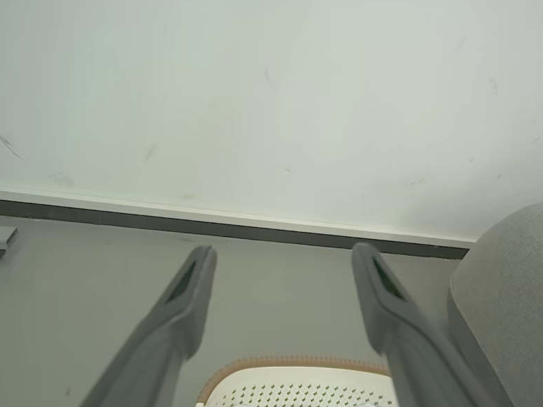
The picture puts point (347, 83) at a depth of 638 mm.
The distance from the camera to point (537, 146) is 733 mm.
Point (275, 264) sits 777 mm from the camera.
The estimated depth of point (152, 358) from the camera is 68 mm.
